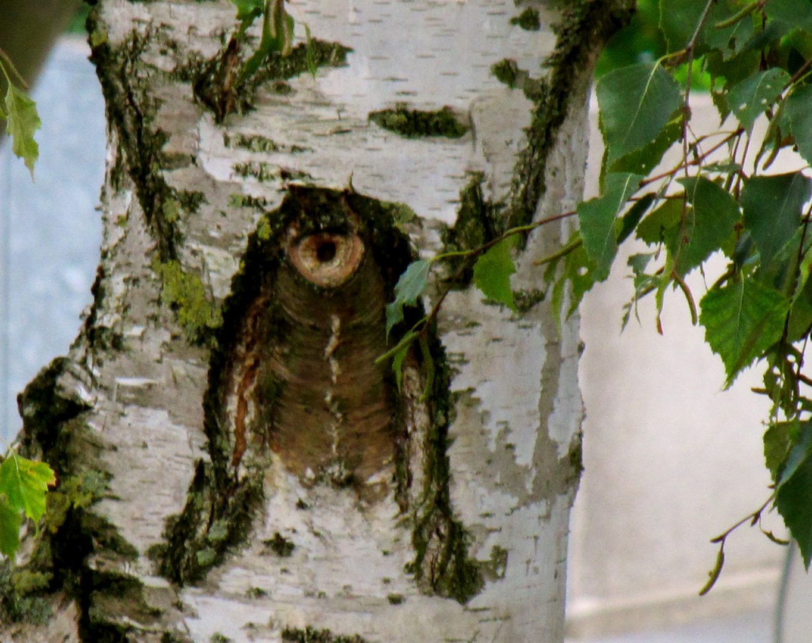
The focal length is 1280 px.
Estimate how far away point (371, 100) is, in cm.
69.7
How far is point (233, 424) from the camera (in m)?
0.71
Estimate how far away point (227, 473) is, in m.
0.71
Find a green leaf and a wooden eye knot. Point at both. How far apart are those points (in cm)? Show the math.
Green leaf: pixel (742, 322), depth ≈ 59.5 cm
Wooden eye knot: pixel (325, 257), depth ≈ 67.7 cm
Difference in the image plane ≈ 20.2 cm
Depth difference = 67.7 - 59.5 = 8.2 cm
Straight-line distance = √(difference in the image plane² + depth difference²) = √(20.2² + 8.2²) = 21.8 cm
